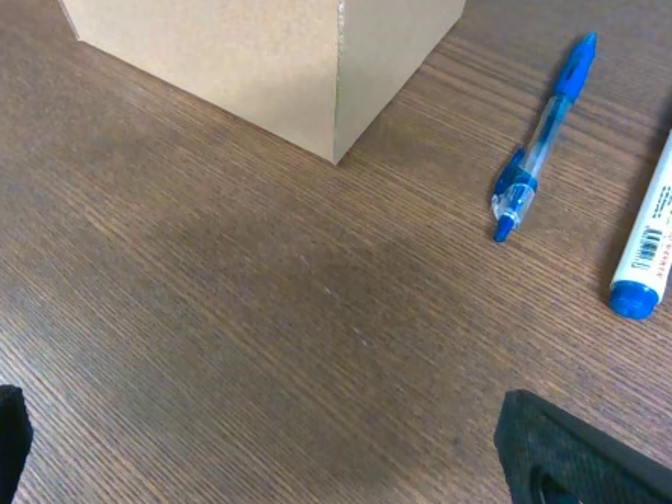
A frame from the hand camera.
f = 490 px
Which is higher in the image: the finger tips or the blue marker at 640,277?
the blue marker at 640,277

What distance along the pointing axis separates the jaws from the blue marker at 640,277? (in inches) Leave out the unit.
3.3

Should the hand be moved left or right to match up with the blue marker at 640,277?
right

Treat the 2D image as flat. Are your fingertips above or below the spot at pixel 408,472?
above

